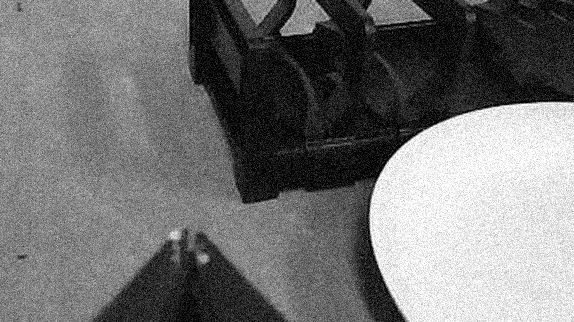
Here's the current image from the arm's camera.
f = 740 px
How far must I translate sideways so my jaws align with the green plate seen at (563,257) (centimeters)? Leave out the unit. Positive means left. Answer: -15
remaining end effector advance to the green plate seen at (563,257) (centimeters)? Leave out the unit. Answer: 14
